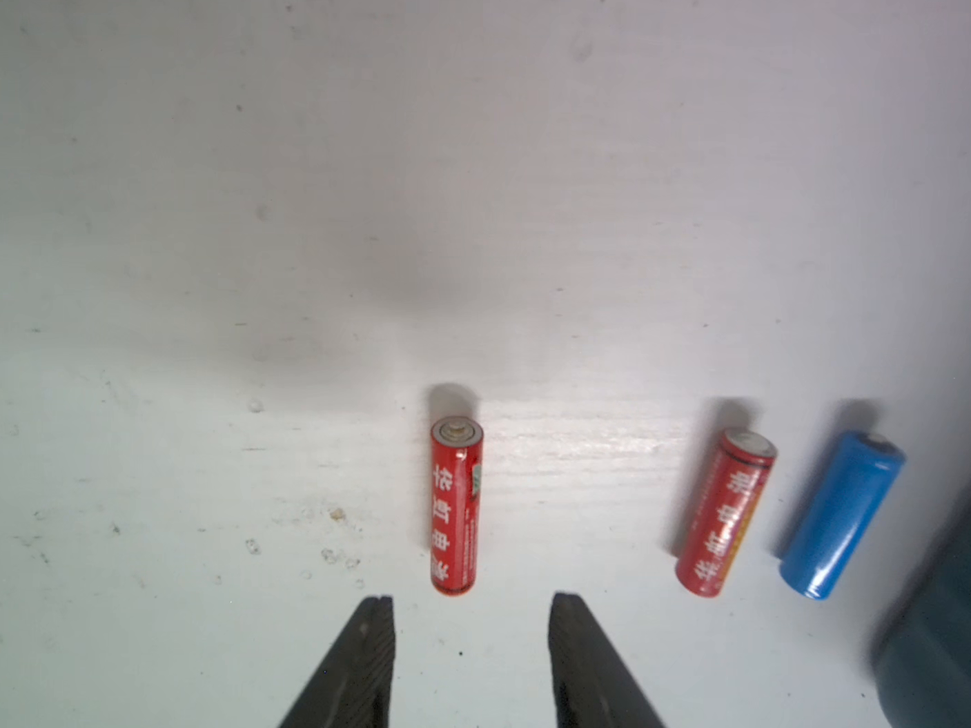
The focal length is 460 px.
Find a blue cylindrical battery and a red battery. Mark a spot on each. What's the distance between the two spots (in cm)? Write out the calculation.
Blue cylindrical battery: pixel (867, 459), depth ≈ 12.1 cm
Red battery: pixel (742, 457), depth ≈ 11.8 cm
Offset across the image ≈ 3.4 cm
Depth offset = 12.1 - 11.8 = 0.3 cm
Distance = √(offset across the image² + depth offset²) = √(3.4² + 0.3²) = 3.4 cm
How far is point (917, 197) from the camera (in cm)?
10.4
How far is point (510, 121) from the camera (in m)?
0.09
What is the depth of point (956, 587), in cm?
14.0
